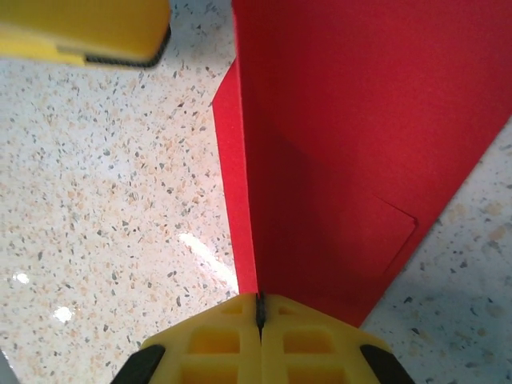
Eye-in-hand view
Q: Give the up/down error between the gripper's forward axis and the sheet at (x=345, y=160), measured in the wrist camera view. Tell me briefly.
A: Target offset 1.4 in up.
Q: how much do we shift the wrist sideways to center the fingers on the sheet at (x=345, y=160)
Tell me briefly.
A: Roughly 1.1 in right for the sheet at (x=345, y=160).
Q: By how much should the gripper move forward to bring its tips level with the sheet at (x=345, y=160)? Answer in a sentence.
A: That'd be 1.2 in.
